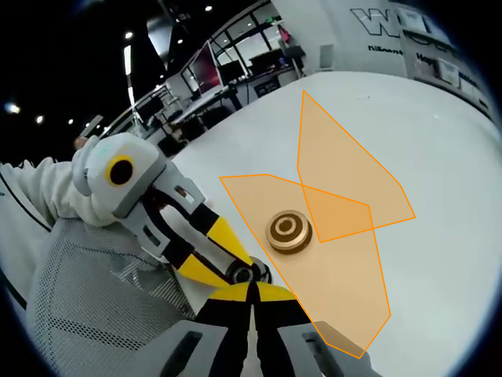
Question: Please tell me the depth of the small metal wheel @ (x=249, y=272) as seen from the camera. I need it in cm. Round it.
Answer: 13 centimetres

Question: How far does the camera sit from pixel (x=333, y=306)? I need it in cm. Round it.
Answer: 10 centimetres

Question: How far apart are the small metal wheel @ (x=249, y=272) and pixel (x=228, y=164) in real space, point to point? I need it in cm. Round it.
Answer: 23 centimetres

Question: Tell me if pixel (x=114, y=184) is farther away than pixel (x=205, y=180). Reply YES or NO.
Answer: NO

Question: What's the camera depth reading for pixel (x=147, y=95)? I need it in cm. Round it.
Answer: 265 centimetres

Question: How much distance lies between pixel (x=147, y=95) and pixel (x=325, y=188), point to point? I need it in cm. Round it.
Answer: 419 centimetres

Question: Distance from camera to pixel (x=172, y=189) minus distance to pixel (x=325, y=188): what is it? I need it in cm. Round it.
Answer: -4 centimetres

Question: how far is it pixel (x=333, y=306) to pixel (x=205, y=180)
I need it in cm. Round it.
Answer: 29 centimetres

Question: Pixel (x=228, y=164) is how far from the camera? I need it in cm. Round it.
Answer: 32 centimetres

